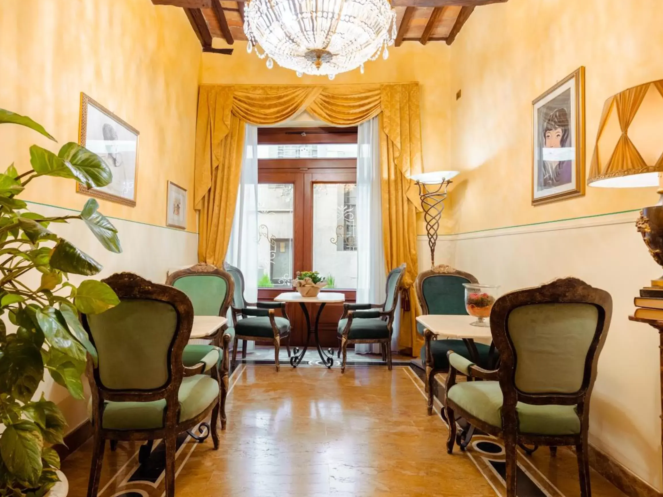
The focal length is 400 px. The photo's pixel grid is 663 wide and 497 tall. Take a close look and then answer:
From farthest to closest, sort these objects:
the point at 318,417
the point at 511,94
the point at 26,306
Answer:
the point at 511,94 → the point at 318,417 → the point at 26,306

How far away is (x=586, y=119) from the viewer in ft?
8.18

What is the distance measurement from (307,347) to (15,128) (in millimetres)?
3523

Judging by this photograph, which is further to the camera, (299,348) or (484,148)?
(299,348)

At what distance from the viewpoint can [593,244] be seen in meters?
2.37

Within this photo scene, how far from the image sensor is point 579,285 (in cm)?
182

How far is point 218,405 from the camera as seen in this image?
2595 millimetres

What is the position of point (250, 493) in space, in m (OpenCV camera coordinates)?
(-0.40, 1.19, 1.95)

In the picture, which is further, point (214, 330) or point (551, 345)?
point (214, 330)

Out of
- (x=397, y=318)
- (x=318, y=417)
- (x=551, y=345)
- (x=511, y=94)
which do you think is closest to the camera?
(x=551, y=345)

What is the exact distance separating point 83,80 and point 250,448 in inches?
97.7

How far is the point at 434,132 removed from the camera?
4955 millimetres

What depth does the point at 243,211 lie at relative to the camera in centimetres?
487

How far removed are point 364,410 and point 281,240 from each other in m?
2.84

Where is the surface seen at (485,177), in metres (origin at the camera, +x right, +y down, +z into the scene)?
(1.49, -0.69, 3.97)

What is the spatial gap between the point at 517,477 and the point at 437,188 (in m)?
3.27

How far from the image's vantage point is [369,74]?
16.4ft

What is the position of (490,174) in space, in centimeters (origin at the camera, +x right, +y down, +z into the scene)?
(149, -70, 385)

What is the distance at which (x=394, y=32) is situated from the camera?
108 inches

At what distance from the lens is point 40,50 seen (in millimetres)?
1975

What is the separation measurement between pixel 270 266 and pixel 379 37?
3.30 meters

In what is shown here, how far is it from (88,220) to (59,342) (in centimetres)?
32
